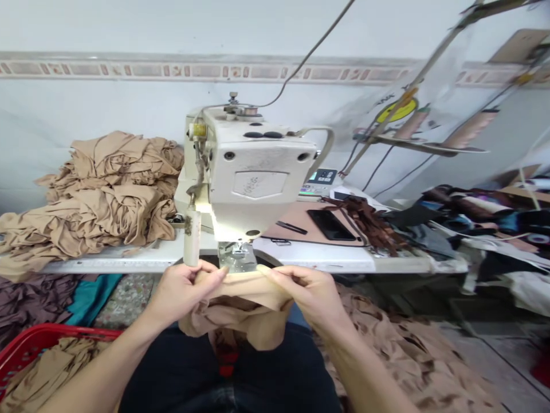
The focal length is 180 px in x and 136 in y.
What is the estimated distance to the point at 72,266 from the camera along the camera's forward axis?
305mm

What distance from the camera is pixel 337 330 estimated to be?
27.0cm

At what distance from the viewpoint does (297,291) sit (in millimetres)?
280

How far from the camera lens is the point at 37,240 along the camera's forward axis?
238 mm

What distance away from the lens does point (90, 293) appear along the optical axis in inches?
29.32

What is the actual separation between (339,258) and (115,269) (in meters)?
0.578

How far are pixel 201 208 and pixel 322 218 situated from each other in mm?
928

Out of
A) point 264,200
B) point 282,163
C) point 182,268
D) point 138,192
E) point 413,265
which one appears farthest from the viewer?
point 413,265

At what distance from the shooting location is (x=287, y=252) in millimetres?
532

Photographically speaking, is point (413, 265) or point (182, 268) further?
point (413, 265)

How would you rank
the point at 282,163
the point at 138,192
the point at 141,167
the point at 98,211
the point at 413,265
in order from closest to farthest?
the point at 282,163
the point at 98,211
the point at 138,192
the point at 141,167
the point at 413,265

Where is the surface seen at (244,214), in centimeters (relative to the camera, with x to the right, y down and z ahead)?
(-3.4, 1.2, 20.3)

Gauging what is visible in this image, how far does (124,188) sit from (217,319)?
517 millimetres

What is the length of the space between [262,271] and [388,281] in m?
1.389

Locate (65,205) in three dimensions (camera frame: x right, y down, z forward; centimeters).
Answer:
(-54.4, -0.6, 32.9)

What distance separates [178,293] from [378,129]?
90.7 cm

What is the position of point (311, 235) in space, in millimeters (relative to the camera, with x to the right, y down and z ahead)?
(94, 111, 588)

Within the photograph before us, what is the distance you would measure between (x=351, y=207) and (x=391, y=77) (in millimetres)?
593

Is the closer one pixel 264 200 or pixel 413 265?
pixel 264 200

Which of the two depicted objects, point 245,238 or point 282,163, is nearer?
point 282,163

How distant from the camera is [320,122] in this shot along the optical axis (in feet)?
2.546

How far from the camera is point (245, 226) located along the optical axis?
22.3 cm

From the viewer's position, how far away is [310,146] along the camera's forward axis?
0.162m
